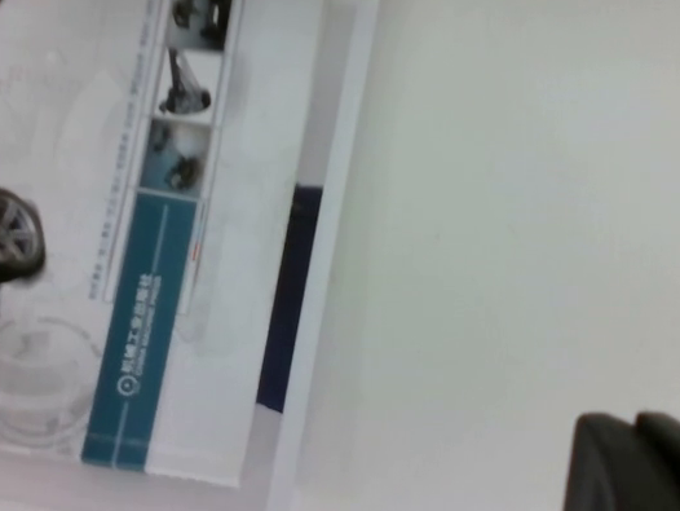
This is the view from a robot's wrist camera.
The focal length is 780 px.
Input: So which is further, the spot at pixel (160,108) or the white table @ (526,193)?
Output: white table @ (526,193)
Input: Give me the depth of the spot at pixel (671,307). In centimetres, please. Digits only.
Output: 32.7
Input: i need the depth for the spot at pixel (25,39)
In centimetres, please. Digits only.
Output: 27.4
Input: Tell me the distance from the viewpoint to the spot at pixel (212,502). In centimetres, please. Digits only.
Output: 27.6
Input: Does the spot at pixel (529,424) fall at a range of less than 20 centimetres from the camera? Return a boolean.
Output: False
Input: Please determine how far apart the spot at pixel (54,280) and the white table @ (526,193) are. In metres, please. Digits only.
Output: 0.187
